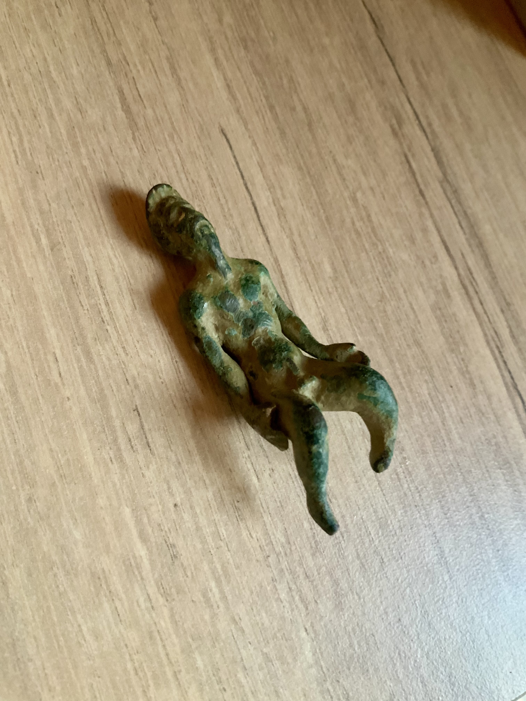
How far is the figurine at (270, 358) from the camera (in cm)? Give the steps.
Edge pixels: (156, 185), (334, 532)
Real size ≈ 9.3 cm
Size in the image = √((334 − 156)² + (532 − 185)²) = 390 px
Focal length ≈ 590 px
Depth = focal length × real size ÷ size in the image = 590 × 9.3 ÷ 390 = 14.1 cm
